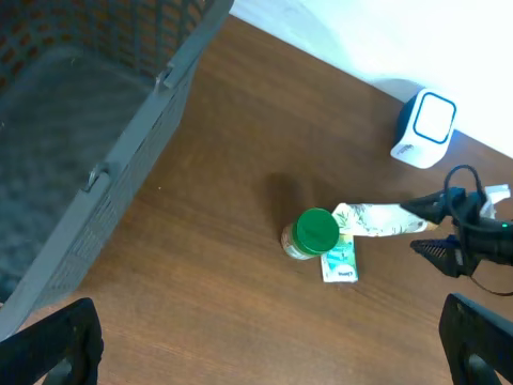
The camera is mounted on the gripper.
> Does dragging the white barcode scanner leftward take it away from the middle of the image?
no
> Counting pixel rows from the top of the image, which of the jar or the white barcode scanner has the higher row index?
the jar
> Is it wrong to say that the white barcode scanner sits left of the jar from the camera's point of view?
yes
> To crop the white barcode scanner out of the photo while keeping the jar, which edge should you trim from: bottom or top?
top
